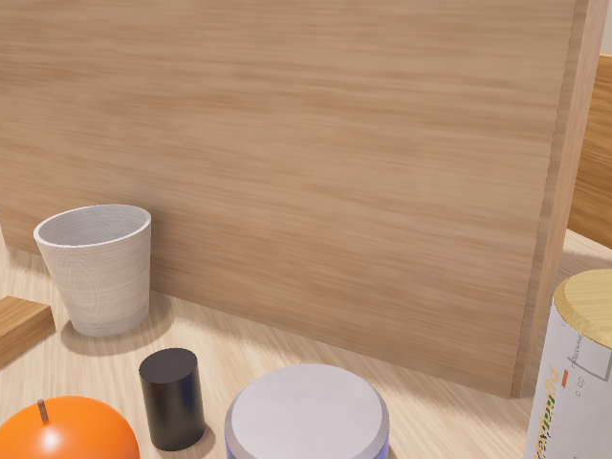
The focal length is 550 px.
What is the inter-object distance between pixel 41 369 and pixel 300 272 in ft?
0.60

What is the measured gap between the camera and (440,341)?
1.135 feet

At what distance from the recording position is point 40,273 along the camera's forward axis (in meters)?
0.51

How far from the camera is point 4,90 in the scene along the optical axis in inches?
18.61

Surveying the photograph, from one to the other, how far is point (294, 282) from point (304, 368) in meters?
0.09

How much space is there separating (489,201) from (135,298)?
0.857 feet

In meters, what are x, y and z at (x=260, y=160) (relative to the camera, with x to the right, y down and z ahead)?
(-0.030, -0.046, 0.366)

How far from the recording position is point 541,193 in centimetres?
28.1

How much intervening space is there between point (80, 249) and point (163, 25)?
0.512ft

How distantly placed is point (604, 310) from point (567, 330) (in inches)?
0.71

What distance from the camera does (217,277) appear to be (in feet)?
1.40

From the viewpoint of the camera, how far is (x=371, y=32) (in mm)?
297

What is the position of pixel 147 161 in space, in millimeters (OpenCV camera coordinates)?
(-118, -51, 419)

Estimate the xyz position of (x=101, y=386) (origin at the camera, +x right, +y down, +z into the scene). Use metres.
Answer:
(-0.130, 0.101, 0.360)

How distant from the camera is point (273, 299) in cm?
40.6

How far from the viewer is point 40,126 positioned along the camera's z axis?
466mm

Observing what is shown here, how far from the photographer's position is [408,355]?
362 mm
